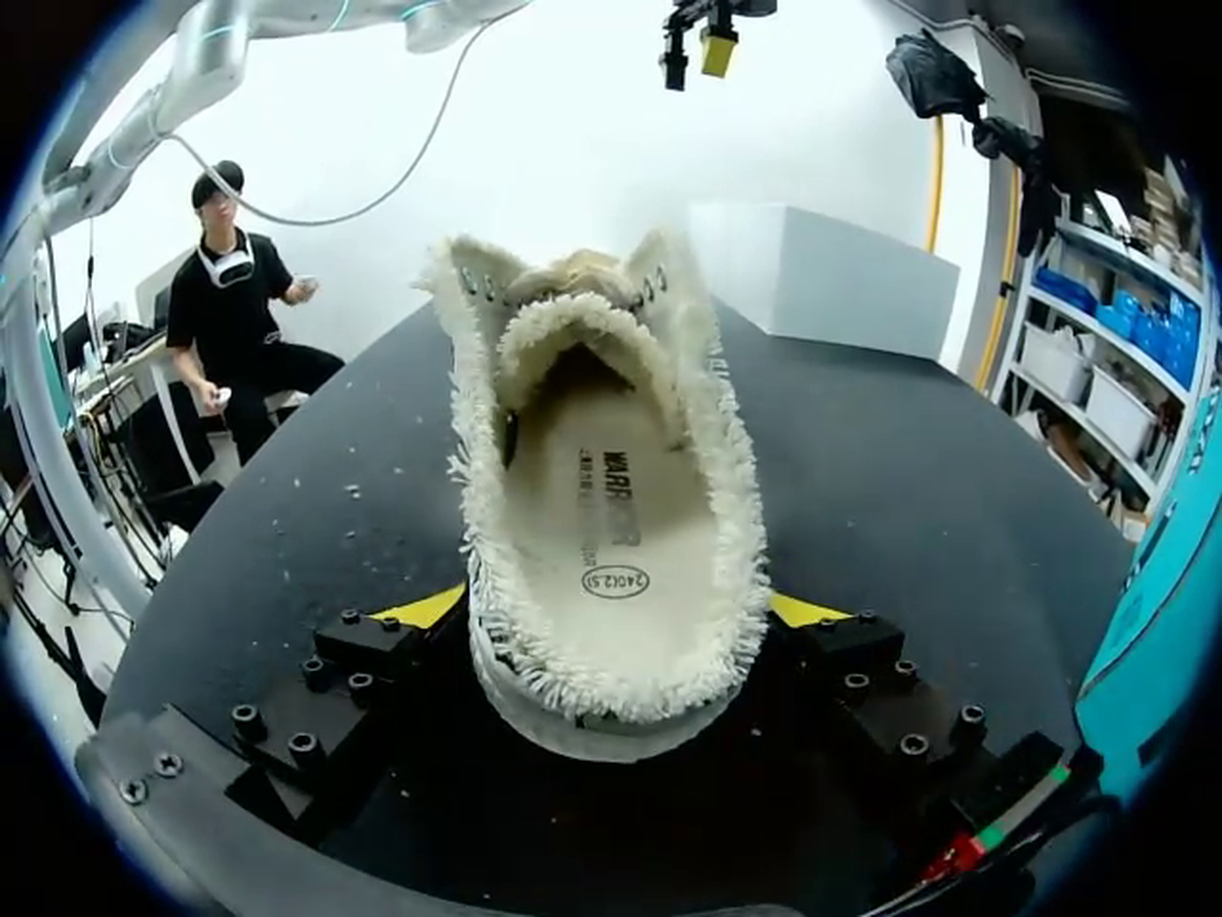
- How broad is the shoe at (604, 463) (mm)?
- 68 millimeters.
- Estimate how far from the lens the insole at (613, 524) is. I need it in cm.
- 11.8 centimeters.
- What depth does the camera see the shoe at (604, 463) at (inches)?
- 5.4 inches.
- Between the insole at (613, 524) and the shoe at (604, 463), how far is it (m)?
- 0.027 meters.
